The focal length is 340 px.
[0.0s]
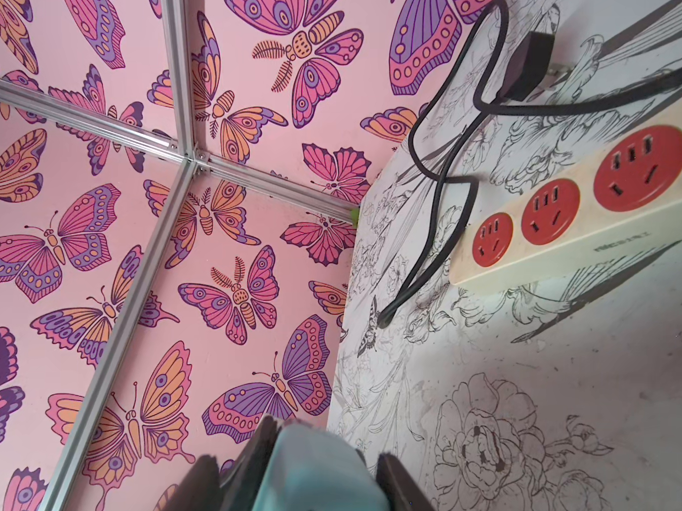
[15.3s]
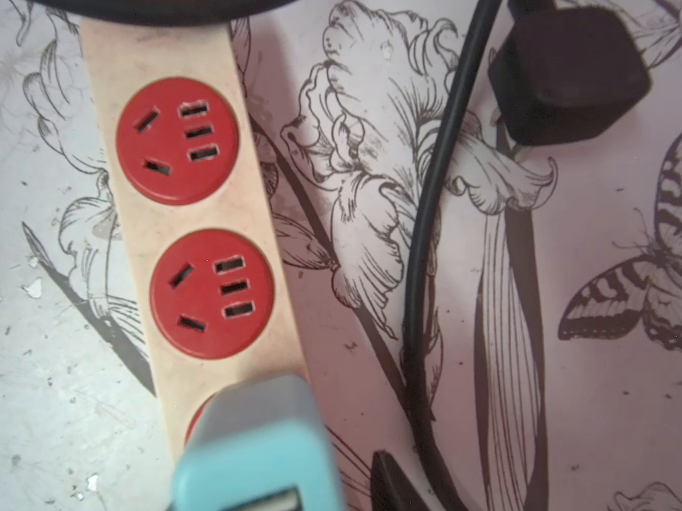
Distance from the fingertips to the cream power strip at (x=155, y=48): 0.126 meters.
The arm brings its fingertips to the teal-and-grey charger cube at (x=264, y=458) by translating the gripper 0.006 meters to the left, 0.037 meters up and 0.023 meters back.
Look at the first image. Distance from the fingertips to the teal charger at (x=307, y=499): 0.024 meters.
